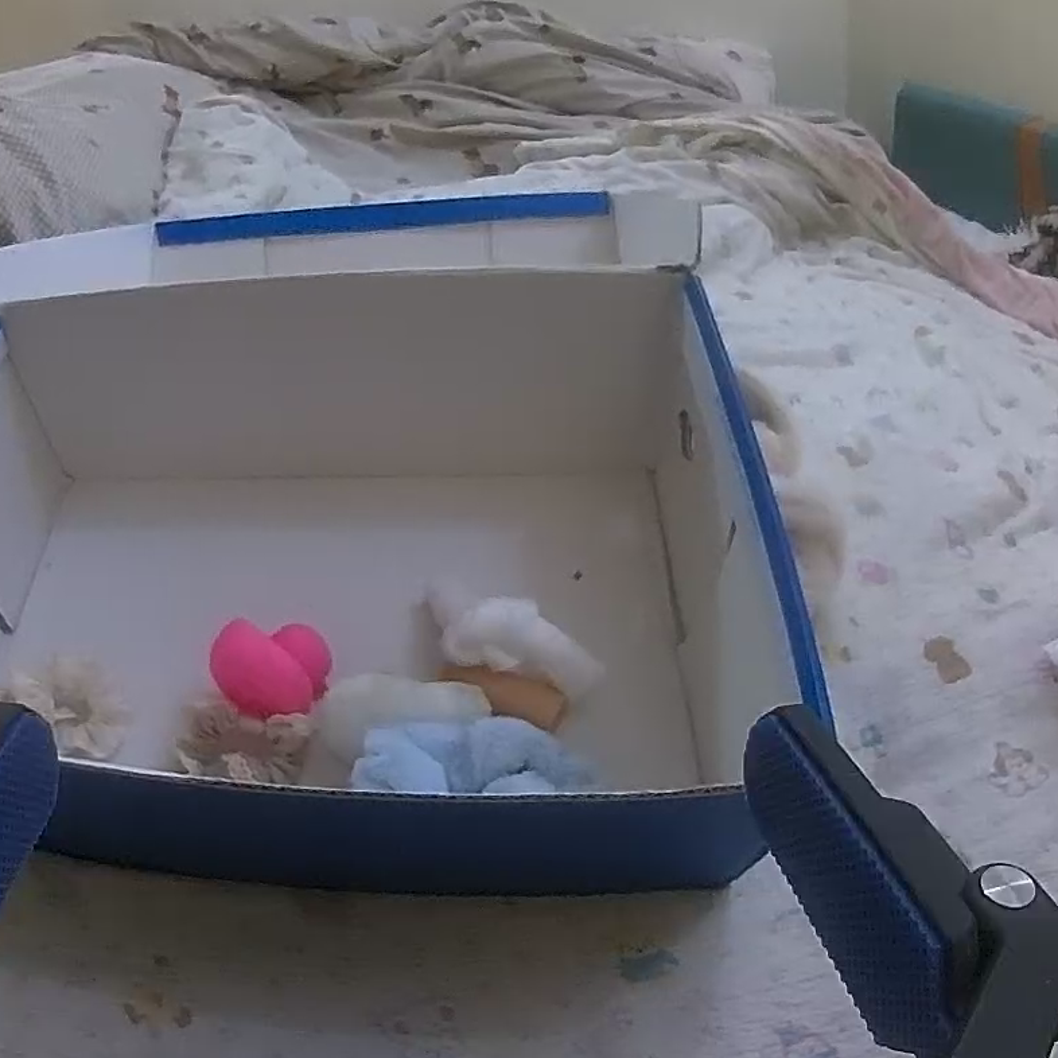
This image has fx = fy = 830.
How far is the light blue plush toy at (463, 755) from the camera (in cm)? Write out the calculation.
Real size ~ 7.6 cm
Opposite edges: (361, 755), (574, 755)
Size in the image = 574 - 361 = 213 px
Distance from the camera = focal length * real size / size in the image = 830 * 7.6 / 213 = 29.6 cm
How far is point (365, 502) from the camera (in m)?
0.426
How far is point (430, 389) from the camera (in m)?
0.395
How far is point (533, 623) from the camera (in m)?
0.324
